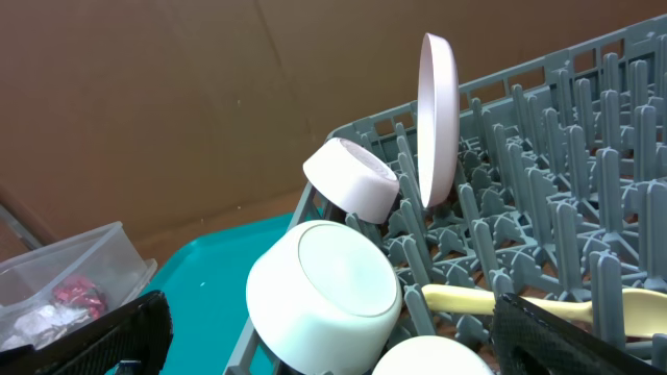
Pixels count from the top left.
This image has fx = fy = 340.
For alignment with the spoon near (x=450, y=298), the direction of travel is right.
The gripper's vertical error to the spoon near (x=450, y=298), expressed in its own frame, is 11 centimeters down.
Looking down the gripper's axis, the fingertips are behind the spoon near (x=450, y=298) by 12 centimeters.
